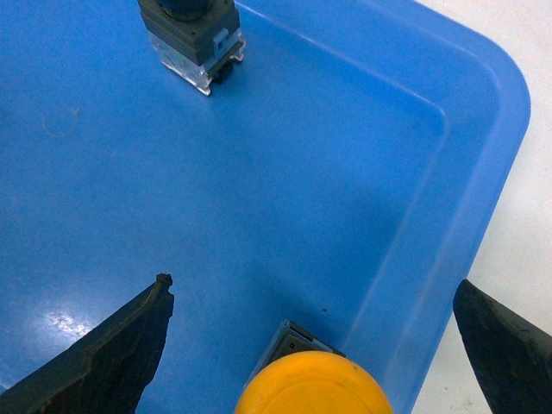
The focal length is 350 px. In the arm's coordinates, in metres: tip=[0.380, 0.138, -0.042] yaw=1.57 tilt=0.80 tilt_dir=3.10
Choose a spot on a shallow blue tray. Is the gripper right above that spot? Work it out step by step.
Shallow blue tray: at (449, 215)
Where the gripper would land: (298, 303)
Error right in the image: about 0.062 m
Error up in the image: about 0.036 m
Image right, in the arm's axes = (cos(yaw), sin(yaw)) = (cos(1.57), sin(1.57)) = (0.001, 1.000)
Image up, in the arm's axes = (-sin(yaw), cos(yaw)) = (-1.000, 0.001)
Move = error right * image right + error up * image up = 0.062 * (0.001, 1.000) + 0.036 * (-1.000, 0.001) = (-0.036, 0.062) m
Goal = tip + move = (0.380, 0.138) + (-0.036, 0.062) = (0.344, 0.200) m
Distance to move = sqrt((-0.036)^2 + 0.062^2) = 0.072 m
Lined up (within 0.02 m)? 0.072 >= 0.02, so no
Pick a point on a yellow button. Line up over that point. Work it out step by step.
Yellow button: at (311, 383)
Where the gripper would land: (298, 303)
Error right in the image: about -0.003 m
Error up in the image: about -0.020 m
Image right, in the arm's axes = (cos(yaw), sin(yaw)) = (cos(1.57), sin(1.57)) = (0.001, 1.000)
Image up, in the arm's axes = (-sin(yaw), cos(yaw)) = (-1.000, 0.001)
Move = error right * image right + error up * image up = -0.003 * (0.001, 1.000) + (-0.020) * (-1.000, 0.001) = (0.020, -0.003) m
Goal = tip + move = (0.380, 0.138) + (0.020, -0.003) = (0.400, 0.135) m
Distance to move = sqrt(0.020^2 + (-0.003)^2) = 0.02022 m
Already lined up (within 0.02 m)? 0.02022 >= 0.02, so no
